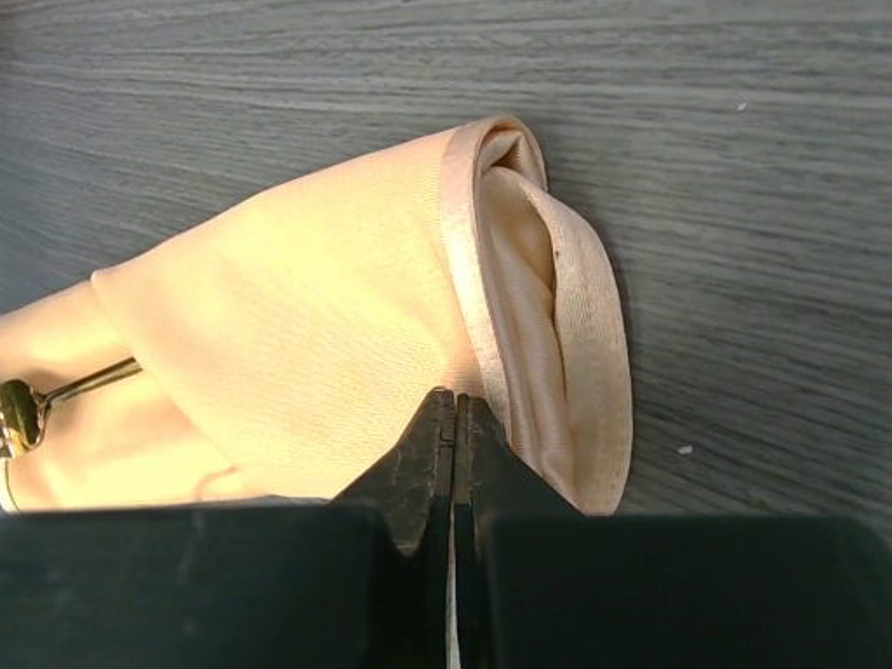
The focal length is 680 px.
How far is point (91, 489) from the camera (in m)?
0.238
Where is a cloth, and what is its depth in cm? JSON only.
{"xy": [291, 329], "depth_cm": 17.4}
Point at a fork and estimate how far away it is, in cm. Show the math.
Location: (2, 417)
Endpoints: (12, 381), (34, 447)
Apparent size = √((34 − 12)² + (447 − 381)²) = 70 px
Real size ≈ 2.5 cm
Distance from the camera = focal length × real size / apparent size = 680 × 2.5 / 70 = 24.3 cm
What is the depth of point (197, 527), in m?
0.035
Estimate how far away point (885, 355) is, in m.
0.111
